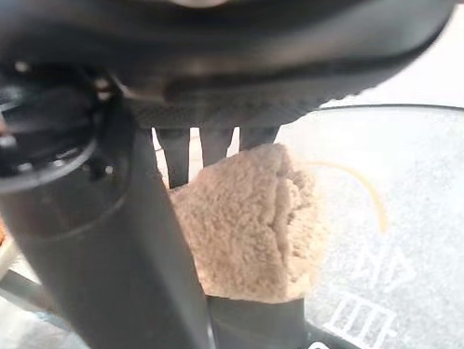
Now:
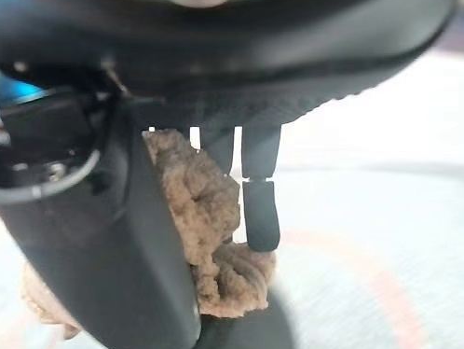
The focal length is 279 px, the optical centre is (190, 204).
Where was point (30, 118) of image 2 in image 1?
on the gripper
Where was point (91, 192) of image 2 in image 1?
on the gripper
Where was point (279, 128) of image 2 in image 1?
on the gripper
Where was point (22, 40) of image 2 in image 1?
on the gripper
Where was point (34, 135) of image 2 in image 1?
on the gripper
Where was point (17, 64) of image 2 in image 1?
on the gripper
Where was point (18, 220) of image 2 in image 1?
on the gripper
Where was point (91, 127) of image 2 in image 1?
on the gripper
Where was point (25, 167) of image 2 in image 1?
on the gripper
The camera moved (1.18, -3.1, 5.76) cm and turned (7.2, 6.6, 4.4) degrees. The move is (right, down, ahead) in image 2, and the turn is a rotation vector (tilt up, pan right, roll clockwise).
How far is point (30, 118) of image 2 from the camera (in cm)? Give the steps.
Same point in image 1: it moves with the camera, so can't triangulate
Depth ~ 5.0 cm
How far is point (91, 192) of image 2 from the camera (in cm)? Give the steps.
Same point in image 1: it moves with the camera, so can't triangulate
Depth ~ 4.9 cm
